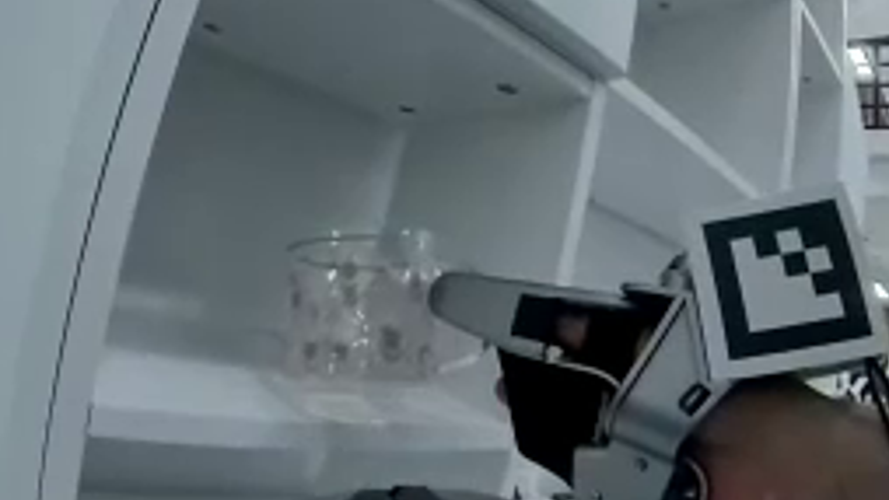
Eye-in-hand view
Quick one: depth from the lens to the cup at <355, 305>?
27.6 centimeters
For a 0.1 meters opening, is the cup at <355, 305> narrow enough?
Yep
